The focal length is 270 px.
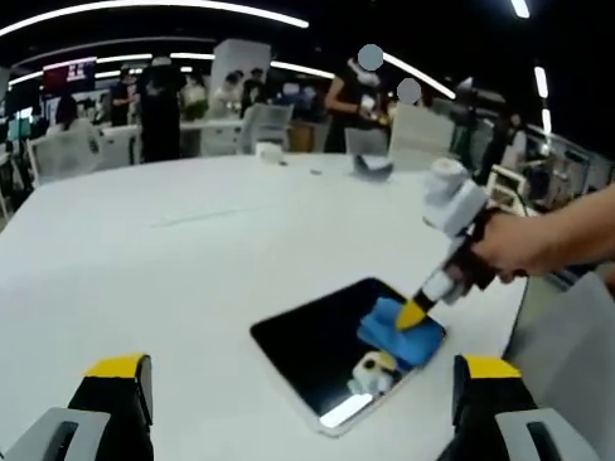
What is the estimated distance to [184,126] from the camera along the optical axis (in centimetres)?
251.4

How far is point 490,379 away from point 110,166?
9.956 feet

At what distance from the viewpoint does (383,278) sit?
0.434 metres

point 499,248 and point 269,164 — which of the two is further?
point 269,164

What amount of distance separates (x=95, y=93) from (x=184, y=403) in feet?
15.590

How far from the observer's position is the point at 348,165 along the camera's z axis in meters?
1.271

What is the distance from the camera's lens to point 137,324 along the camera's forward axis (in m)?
0.265

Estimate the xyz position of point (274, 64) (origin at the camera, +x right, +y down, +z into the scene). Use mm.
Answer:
(-590, -3128, 4313)

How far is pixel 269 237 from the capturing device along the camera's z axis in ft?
1.691

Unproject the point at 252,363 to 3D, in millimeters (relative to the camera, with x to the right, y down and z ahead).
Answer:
(-57, 141, 254)

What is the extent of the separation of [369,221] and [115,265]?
57.1cm

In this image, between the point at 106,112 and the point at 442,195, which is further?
the point at 106,112

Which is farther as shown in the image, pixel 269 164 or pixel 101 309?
pixel 269 164

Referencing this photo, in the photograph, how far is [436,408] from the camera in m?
0.214

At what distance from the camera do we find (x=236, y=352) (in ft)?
0.868

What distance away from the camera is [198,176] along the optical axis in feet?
2.755

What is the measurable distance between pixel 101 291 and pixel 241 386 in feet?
0.831
